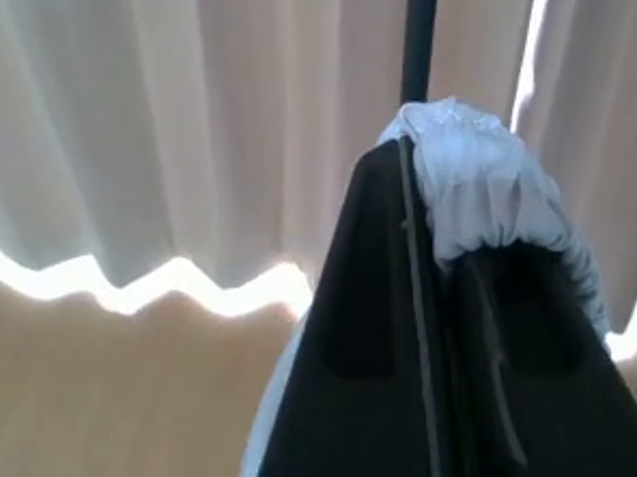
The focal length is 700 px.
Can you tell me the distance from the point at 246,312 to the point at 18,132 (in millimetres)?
439

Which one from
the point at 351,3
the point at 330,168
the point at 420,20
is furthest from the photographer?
the point at 330,168

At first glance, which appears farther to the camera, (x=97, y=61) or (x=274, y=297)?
(x=274, y=297)

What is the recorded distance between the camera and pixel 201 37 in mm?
843

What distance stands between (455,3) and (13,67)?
57.0 centimetres

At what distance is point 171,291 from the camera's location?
3.921 feet

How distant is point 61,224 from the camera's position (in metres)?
1.120

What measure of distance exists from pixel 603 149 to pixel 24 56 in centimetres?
74.6

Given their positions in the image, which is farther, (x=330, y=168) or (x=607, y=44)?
(x=330, y=168)

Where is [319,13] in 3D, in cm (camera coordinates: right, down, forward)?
(0.2, -25.7, 78.9)

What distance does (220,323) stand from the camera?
1157 mm

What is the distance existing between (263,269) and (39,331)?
371mm

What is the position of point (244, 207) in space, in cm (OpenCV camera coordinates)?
(-10.7, -4.6, 104.1)

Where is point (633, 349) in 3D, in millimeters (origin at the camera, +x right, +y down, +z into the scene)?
(522, 184, 1130)

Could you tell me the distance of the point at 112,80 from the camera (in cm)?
91.3

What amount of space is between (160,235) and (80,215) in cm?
12.2

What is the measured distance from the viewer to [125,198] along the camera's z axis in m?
1.060

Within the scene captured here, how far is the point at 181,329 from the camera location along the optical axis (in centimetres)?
115.5

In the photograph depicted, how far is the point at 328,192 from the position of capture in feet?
3.191

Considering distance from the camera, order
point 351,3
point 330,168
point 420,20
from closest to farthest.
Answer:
point 420,20 → point 351,3 → point 330,168

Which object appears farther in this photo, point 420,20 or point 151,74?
point 151,74

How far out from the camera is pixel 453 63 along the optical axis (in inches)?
32.04

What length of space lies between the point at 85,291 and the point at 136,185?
272mm
